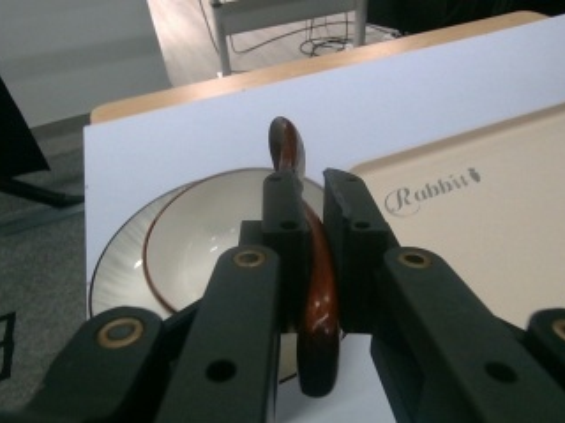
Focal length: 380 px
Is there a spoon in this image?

yes

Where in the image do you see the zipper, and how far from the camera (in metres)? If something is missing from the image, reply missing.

missing

